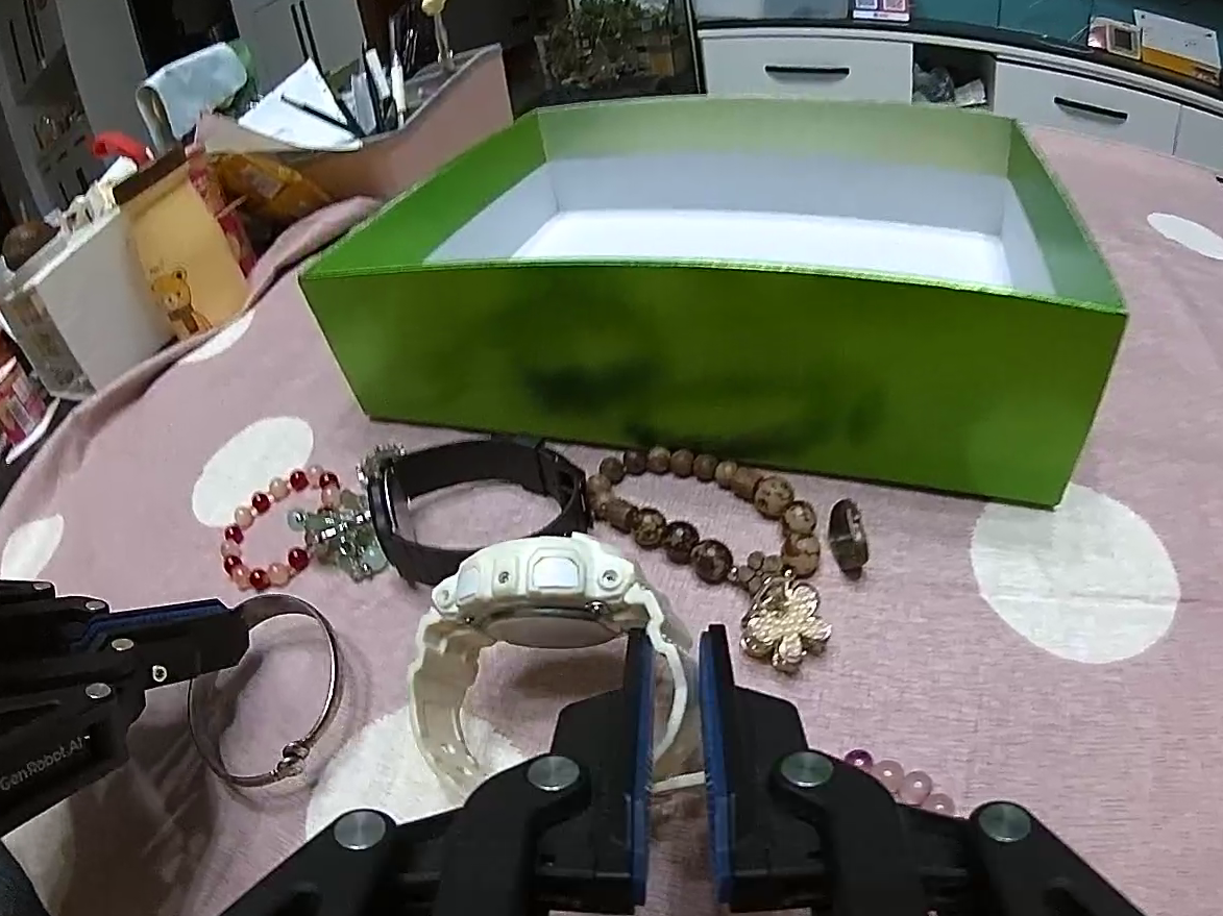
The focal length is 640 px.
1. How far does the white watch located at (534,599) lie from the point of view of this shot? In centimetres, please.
I'd estimate 12.2 centimetres.
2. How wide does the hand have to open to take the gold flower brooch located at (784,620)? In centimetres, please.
Close to 2.2 centimetres.
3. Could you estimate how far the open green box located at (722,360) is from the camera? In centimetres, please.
17.9 centimetres.
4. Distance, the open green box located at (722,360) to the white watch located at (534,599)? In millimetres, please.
Just about 91 millimetres.
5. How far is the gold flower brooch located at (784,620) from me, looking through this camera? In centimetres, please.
Maybe 15.6 centimetres.
